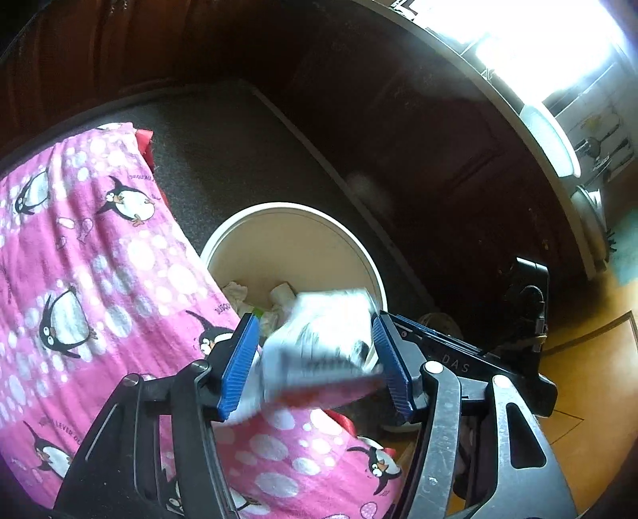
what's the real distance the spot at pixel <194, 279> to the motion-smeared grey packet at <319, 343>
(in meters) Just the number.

0.108

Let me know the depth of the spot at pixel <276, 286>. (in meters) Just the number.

0.520

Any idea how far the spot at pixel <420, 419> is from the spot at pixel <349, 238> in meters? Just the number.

0.325

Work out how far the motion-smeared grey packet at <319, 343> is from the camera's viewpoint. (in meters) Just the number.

0.108

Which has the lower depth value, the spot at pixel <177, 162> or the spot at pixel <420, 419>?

spot at pixel <420, 419>

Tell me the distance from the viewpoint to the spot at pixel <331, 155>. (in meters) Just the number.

1.044

